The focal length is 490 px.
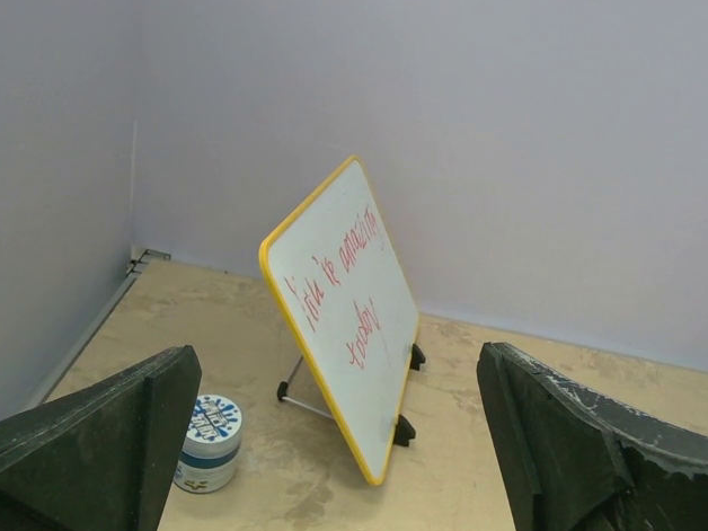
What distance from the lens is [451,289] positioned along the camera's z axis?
0.835m

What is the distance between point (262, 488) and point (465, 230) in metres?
0.492

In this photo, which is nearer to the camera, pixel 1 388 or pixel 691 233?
pixel 1 388

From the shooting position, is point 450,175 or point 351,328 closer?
point 351,328

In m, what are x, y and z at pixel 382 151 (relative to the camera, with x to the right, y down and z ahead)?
(0.043, -0.168, 0.718)

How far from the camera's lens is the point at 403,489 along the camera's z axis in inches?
20.25

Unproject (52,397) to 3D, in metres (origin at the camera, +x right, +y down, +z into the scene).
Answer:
(-0.318, 0.139, 0.512)

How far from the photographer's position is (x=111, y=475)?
0.317ft

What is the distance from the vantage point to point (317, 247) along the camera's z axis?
19.40 inches

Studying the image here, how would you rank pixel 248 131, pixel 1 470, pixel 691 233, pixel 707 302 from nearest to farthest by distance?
pixel 1 470
pixel 248 131
pixel 691 233
pixel 707 302

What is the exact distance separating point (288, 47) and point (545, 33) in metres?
0.342

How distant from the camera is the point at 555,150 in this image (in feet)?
2.339

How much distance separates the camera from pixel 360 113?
0.691 meters

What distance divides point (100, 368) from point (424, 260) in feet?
1.624

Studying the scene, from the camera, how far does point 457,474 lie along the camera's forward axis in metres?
0.552

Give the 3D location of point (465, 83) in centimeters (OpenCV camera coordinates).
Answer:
(15.4, -25.1, 66.9)

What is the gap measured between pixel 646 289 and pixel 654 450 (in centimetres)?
89.8

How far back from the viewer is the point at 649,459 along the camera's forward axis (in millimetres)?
63

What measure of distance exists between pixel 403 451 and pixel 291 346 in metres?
0.210

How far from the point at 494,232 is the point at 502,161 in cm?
11.8

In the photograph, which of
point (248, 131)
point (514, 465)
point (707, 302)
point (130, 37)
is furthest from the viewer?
point (707, 302)

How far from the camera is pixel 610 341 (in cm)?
88.7

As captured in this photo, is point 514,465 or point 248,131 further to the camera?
point 248,131
